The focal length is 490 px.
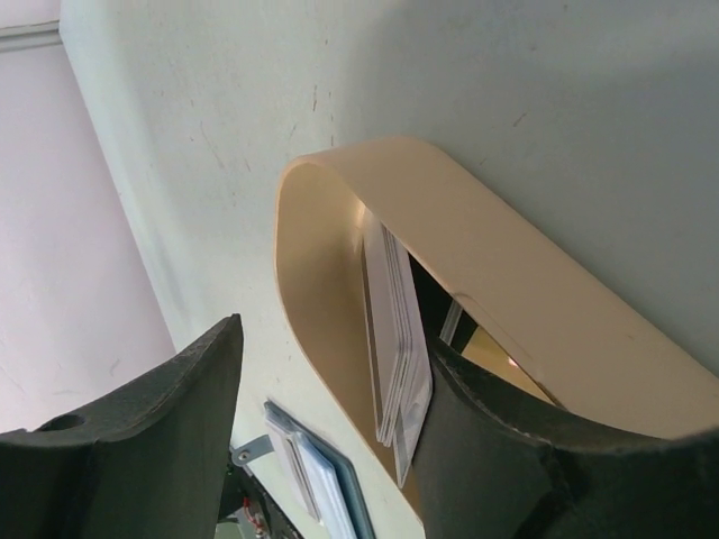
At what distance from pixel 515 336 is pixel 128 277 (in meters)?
0.945

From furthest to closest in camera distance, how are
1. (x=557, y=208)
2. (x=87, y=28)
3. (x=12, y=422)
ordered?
(x=12, y=422) > (x=87, y=28) > (x=557, y=208)

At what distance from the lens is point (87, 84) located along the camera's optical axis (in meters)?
0.711

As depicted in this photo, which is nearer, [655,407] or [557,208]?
[655,407]

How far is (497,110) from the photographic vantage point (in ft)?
0.458

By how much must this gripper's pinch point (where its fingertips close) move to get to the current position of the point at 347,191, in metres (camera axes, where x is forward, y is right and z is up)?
(0.040, 0.008, 0.047)

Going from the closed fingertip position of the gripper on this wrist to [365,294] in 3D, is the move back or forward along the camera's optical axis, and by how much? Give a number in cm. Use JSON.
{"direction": "forward", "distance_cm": 4.9}

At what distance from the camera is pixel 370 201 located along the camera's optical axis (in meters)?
0.127

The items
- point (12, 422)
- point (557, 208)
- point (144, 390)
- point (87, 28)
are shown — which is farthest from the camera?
point (12, 422)

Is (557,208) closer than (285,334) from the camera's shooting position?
Yes

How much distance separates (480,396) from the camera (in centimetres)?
8.8

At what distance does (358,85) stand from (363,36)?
0.018 metres

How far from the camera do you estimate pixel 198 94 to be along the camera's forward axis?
332 mm

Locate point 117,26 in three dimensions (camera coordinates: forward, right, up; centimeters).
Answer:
(44.4, -23.2, 23.3)

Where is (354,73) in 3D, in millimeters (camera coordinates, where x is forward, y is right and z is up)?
(185, -2, 75)

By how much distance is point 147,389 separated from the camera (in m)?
0.085

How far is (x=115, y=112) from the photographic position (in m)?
0.597

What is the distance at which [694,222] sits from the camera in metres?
0.109

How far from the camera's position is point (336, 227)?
7.94 inches

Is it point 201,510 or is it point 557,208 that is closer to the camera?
point 201,510

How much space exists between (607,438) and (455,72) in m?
0.115

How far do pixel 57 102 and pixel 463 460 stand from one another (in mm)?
970

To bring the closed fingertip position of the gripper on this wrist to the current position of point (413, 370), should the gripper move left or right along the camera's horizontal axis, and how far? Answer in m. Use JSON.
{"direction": "right", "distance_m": 0.026}

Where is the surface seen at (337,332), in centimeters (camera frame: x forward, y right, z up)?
(21.3, -1.0, -2.8)

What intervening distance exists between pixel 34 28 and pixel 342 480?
84.4 centimetres

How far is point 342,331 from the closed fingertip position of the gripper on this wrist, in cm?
6.6

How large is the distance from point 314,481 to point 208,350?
324 mm
